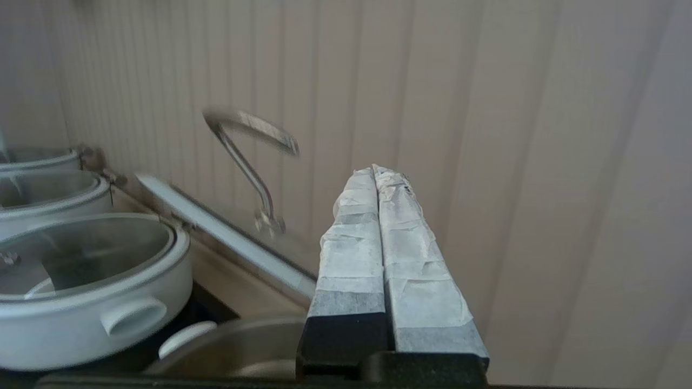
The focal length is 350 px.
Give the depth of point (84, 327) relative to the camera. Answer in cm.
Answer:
roughly 48 centimetres
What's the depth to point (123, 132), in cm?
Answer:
roughly 98 centimetres
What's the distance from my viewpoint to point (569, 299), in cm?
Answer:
roughly 34 centimetres
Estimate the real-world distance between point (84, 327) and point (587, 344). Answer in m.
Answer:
roughly 0.62 metres
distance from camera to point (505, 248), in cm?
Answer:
roughly 37 centimetres
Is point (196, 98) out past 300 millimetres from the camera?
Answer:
yes
